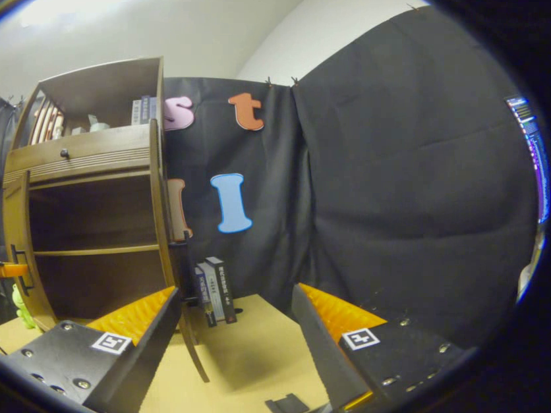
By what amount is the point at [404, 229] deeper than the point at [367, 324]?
~21.9 inches
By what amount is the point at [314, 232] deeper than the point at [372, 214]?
~10.2 inches
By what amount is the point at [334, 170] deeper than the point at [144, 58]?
~17.9 inches
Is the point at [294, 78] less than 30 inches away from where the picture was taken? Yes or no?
no
